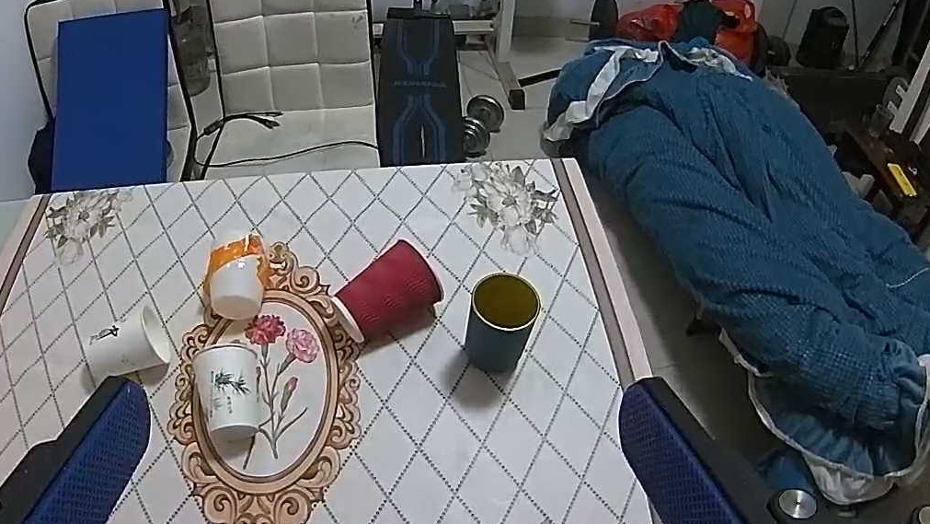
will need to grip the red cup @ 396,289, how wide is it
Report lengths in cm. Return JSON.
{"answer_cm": 7.7}

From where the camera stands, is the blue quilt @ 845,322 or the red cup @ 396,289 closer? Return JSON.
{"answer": "red cup"}

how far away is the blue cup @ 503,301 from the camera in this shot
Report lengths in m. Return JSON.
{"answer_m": 0.609}

